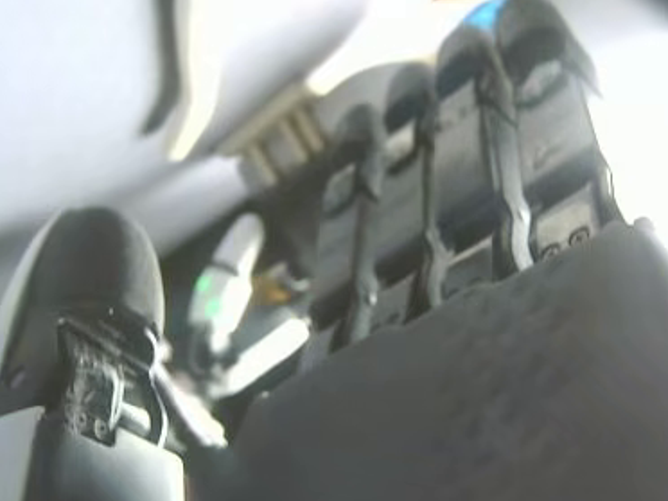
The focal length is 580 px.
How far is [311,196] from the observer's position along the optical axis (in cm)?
46.7

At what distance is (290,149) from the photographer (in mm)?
455

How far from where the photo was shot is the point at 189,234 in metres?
0.82

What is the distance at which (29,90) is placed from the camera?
0.28 metres

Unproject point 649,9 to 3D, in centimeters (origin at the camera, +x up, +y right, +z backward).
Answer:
(19.4, 25.4, -44.8)

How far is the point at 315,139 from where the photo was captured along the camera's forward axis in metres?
0.44

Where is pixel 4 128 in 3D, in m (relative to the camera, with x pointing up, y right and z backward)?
(0.064, -0.171, -0.304)

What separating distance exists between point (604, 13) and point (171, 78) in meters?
0.36

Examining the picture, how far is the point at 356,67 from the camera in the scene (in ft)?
1.45

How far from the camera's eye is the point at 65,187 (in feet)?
1.43

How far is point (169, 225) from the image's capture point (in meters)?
0.71

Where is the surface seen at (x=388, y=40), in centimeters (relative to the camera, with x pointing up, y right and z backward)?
(15.4, 4.0, -41.7)

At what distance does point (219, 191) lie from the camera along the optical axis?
2.163 ft

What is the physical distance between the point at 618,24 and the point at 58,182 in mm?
456

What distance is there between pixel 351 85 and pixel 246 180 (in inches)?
5.21

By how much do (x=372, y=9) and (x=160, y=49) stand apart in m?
0.14
